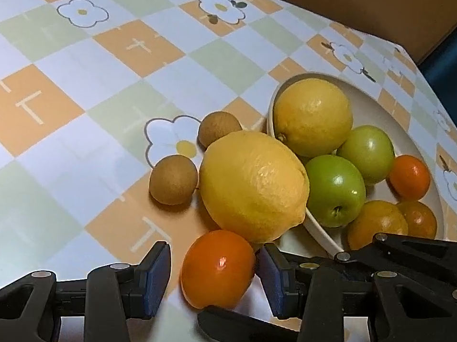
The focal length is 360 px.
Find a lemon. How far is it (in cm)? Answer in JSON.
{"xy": [254, 185], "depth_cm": 17.0}
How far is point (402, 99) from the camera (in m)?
0.439
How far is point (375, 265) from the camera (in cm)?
15.7
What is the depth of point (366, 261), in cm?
16.0
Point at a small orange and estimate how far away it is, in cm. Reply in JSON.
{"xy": [217, 266], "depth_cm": 16.0}
